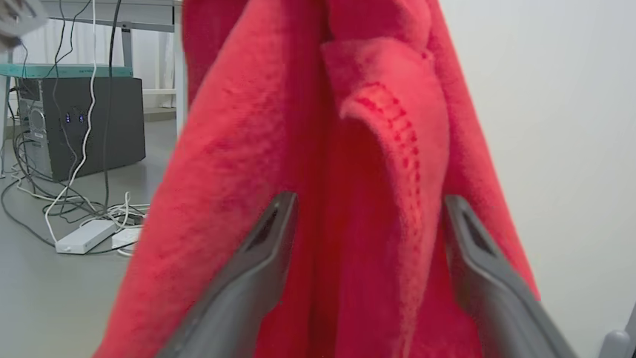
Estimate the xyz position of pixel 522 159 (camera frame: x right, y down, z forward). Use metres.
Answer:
(0.355, -0.035, 0.586)

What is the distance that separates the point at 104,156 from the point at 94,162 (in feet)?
0.186

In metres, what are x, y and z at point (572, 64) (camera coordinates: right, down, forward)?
(0.403, -0.185, 0.519)

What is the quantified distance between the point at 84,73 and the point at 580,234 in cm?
195.5

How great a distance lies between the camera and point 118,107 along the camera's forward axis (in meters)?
1.996

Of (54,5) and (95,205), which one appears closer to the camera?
(54,5)

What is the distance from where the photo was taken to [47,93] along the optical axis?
1622 millimetres

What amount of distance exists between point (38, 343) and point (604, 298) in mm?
1165

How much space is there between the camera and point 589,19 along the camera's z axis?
495 mm

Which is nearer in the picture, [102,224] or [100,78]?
[102,224]

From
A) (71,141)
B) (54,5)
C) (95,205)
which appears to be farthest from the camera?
(71,141)

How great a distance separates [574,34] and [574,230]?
1.079 ft

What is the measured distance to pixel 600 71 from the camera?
0.503 metres

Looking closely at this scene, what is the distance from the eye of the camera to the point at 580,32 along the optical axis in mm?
505

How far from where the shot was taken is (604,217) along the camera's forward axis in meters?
0.541

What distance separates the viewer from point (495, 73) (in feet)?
1.897

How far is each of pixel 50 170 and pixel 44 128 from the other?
0.597ft

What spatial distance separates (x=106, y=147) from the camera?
1971mm

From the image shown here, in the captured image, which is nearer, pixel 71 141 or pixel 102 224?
pixel 102 224

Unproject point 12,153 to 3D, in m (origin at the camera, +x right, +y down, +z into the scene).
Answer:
(-1.404, -0.119, 1.838)

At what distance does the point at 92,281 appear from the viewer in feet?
3.549

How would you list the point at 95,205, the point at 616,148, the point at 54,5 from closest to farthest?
the point at 616,148 → the point at 54,5 → the point at 95,205

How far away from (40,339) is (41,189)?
1009mm
